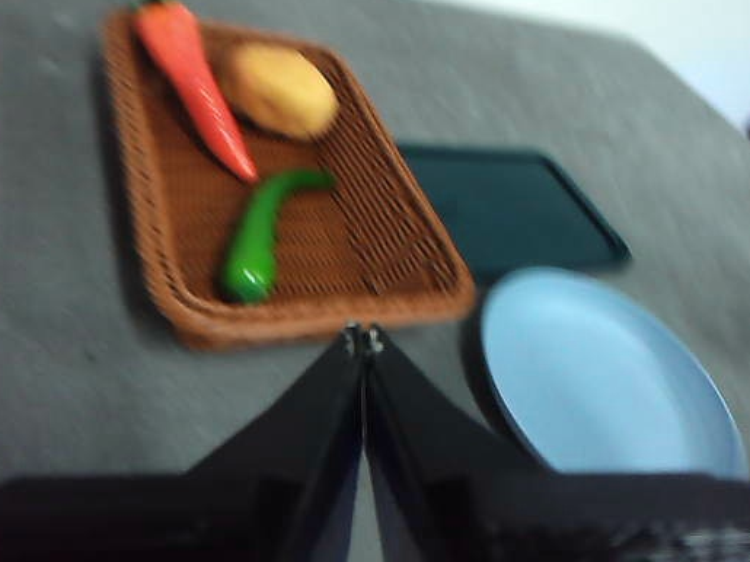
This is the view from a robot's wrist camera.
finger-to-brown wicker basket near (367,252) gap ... 32.2 cm
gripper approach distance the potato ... 36.5 cm
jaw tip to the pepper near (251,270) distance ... 24.0 cm
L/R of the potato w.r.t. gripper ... left
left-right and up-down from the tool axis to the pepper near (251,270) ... left 6.2 cm / down 8.5 cm
